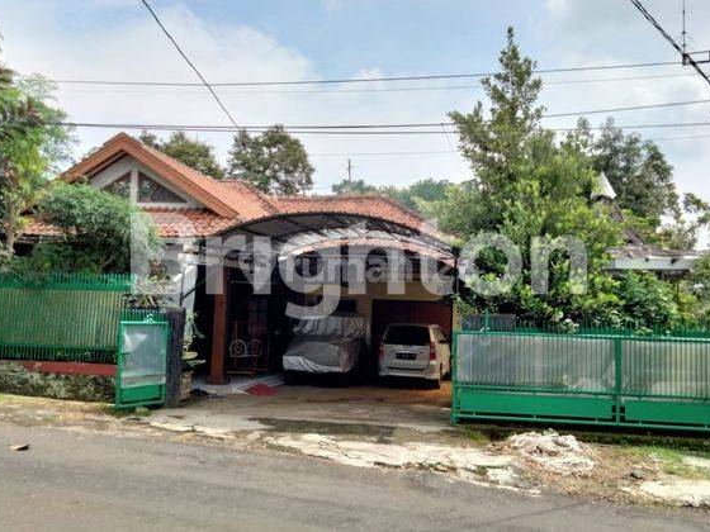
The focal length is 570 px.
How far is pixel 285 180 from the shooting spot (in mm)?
35559

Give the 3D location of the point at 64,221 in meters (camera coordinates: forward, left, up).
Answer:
(9.85, 4.98, 0.77)

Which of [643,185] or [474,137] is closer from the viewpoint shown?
[474,137]

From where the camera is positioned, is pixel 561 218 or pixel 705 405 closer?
pixel 705 405

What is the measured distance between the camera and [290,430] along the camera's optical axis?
7881 mm

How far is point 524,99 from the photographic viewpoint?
35.0 feet

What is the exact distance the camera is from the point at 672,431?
794 cm

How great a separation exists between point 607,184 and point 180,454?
23316 millimetres

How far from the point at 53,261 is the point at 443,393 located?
806 cm

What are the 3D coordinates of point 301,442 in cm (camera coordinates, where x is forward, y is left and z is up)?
(720, 68, -222)

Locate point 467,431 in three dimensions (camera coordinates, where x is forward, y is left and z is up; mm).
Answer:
(8170, -1598, -2356)

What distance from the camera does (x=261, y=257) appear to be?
43.9 feet

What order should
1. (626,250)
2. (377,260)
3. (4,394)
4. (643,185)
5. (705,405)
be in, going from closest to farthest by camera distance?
1. (705,405)
2. (4,394)
3. (626,250)
4. (377,260)
5. (643,185)

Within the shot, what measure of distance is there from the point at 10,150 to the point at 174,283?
13.1 ft

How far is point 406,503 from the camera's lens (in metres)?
5.20

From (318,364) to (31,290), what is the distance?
18.7 ft

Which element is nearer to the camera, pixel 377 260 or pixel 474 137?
pixel 474 137

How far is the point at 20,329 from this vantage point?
31.4ft

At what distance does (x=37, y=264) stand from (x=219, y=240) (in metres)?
3.12

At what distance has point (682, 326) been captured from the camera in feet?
26.6

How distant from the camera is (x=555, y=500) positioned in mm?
5538

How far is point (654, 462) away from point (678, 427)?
1177 mm

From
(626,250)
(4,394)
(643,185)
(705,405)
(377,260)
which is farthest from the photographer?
(643,185)
